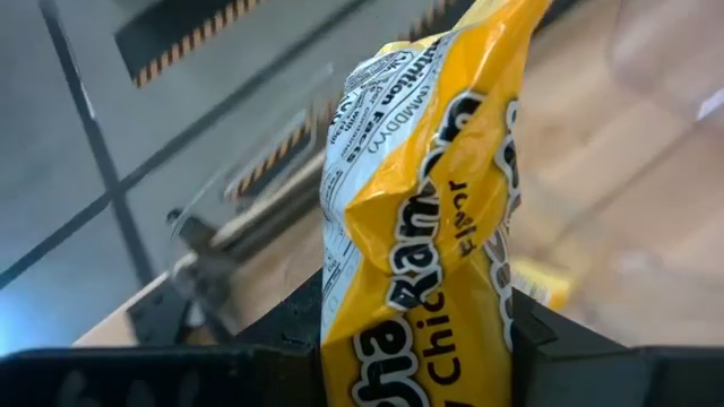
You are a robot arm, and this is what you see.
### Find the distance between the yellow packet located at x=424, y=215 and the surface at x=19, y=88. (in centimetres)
302 cm.

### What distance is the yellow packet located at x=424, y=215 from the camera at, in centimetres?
6 cm.

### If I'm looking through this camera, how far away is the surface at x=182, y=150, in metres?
1.65 m.

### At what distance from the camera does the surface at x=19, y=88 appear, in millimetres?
2156 mm.

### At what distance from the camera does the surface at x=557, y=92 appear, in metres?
0.29 m.

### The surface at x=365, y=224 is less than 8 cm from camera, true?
Yep.

